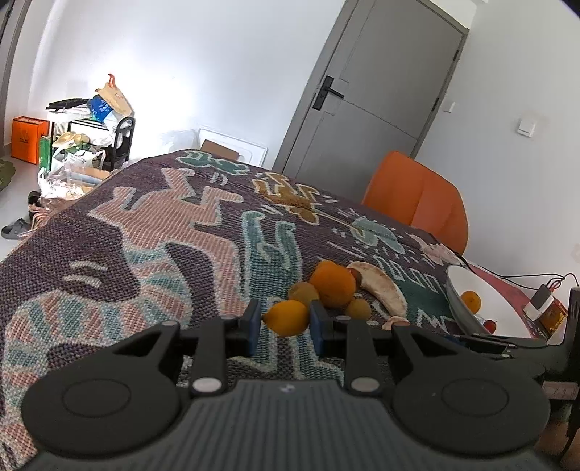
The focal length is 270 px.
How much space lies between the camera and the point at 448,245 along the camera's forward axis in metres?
0.853

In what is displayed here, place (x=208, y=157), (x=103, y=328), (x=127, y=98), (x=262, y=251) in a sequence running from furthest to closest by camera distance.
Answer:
(x=127, y=98)
(x=208, y=157)
(x=262, y=251)
(x=103, y=328)

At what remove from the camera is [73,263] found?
0.163m

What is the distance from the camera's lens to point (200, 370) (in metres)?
0.066

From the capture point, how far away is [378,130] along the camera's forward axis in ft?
5.308

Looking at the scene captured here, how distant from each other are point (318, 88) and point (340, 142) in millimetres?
385

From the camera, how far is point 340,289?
233mm

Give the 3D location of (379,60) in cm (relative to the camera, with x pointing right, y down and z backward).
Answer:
(59.4, -116.2, -136.6)

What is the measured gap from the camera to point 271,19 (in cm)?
121.7

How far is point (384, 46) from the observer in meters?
1.310

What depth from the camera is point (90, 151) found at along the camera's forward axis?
1216 millimetres

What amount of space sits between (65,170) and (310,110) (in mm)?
1408

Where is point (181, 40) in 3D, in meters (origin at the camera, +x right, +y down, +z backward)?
(-0.659, -1.264, -1.237)

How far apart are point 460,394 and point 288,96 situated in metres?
1.722

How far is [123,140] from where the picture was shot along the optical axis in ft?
4.701

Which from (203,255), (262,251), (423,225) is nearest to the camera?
(203,255)

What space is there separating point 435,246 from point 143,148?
180.1 cm

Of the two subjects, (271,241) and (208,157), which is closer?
(271,241)

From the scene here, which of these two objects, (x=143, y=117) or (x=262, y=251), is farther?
(x=143, y=117)

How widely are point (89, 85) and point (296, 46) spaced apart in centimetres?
147.2

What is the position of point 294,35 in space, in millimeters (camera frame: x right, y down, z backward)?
(44, -1251, -1283)

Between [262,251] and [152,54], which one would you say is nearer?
[262,251]

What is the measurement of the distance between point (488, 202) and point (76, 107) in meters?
2.450
